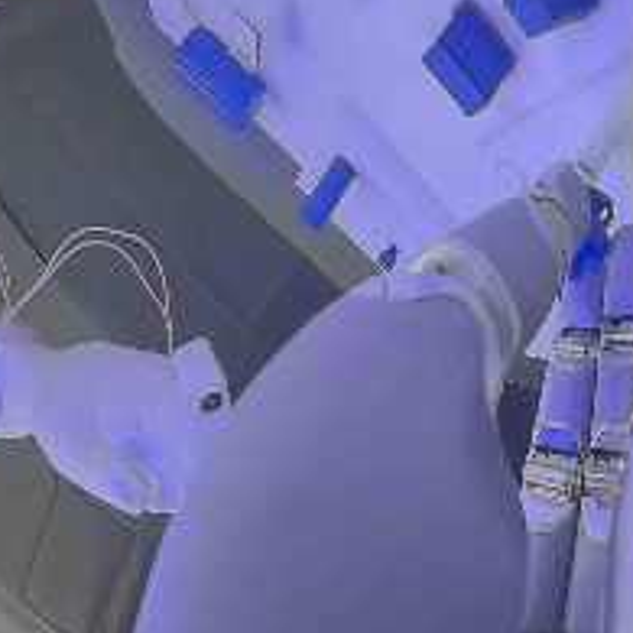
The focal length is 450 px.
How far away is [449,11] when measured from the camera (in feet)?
0.422

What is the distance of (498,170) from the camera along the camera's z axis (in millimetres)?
177

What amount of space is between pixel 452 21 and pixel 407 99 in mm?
73

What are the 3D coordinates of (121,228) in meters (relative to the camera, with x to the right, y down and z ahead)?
(-0.572, -0.205, 1.282)

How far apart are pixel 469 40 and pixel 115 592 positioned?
1.586 meters

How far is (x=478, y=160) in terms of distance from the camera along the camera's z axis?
0.182m

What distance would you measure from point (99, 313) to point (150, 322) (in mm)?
167

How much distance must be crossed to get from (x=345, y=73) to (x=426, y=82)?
6.0 cm

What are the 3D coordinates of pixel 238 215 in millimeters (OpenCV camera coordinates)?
(-240, -241, 1367)

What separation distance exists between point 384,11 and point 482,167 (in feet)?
0.225

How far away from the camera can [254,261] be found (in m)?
1.363

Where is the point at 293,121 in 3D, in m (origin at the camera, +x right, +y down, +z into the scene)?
(-0.021, -0.111, 0.319)

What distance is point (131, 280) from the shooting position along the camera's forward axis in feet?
4.335

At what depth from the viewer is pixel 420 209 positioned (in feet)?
0.838

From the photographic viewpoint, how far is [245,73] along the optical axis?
0.977 feet

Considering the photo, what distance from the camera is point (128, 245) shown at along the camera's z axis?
1.260 meters

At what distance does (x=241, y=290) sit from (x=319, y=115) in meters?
1.104

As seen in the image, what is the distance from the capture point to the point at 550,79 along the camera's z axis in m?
0.113
